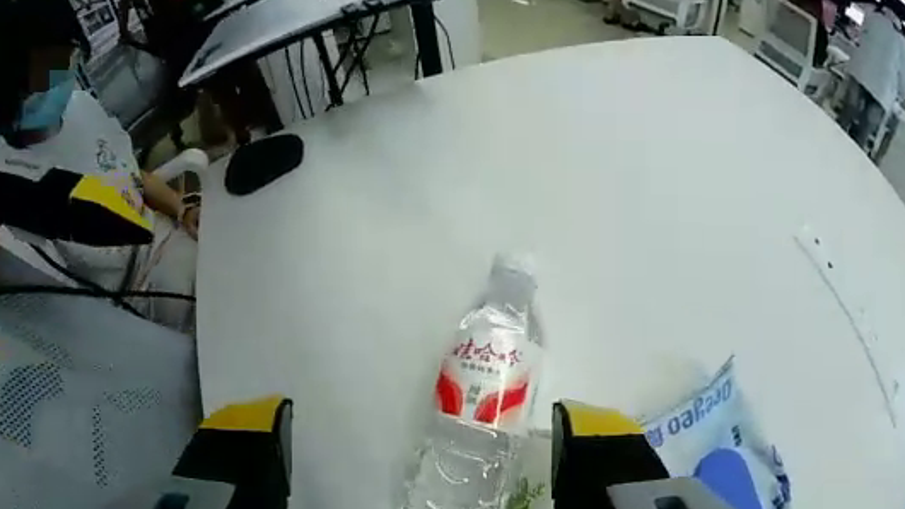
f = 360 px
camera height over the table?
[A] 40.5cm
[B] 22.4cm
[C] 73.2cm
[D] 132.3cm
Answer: [B] 22.4cm
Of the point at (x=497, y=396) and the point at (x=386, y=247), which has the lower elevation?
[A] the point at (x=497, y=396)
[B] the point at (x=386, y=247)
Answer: [B] the point at (x=386, y=247)
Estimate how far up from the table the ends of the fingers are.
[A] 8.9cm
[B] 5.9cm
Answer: [A] 8.9cm
